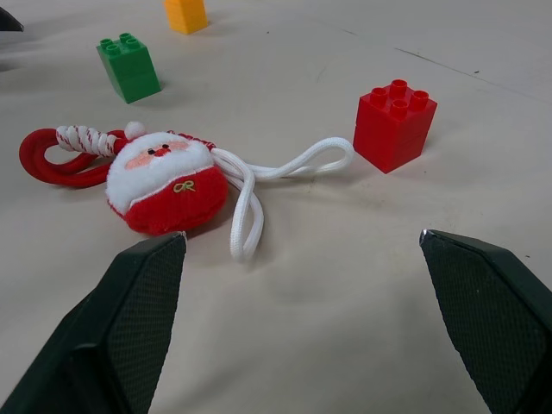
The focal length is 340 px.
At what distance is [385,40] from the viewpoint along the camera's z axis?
0.32m

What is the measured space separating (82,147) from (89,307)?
0.16m

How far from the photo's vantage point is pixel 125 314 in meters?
0.06

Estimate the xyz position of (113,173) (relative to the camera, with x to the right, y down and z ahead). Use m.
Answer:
(-0.076, -0.016, 0.161)

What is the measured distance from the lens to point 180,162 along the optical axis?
0.516 ft

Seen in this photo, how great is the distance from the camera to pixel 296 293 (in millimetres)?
142

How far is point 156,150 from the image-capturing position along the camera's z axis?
163 millimetres

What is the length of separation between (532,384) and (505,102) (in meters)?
0.23

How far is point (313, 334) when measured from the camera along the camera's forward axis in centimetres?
12.5

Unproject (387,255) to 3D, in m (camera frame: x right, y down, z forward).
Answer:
(0.052, 0.022, 0.154)

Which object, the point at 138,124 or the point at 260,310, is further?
the point at 138,124

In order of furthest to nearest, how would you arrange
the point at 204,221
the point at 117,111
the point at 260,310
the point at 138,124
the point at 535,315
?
the point at 117,111
the point at 138,124
the point at 204,221
the point at 260,310
the point at 535,315

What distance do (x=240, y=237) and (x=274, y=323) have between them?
38mm

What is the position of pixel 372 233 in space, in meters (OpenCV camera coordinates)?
(0.047, 0.013, 0.164)

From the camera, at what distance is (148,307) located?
0.239 feet

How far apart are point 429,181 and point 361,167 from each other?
0.04m

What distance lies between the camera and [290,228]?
0.555ft

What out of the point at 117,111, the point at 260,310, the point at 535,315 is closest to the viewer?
the point at 535,315

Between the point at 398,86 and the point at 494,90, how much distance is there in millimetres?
110

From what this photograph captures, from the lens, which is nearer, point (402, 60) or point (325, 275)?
point (325, 275)

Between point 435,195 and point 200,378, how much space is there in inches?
5.60

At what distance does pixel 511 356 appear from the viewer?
0.07 m

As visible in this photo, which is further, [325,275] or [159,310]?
[325,275]
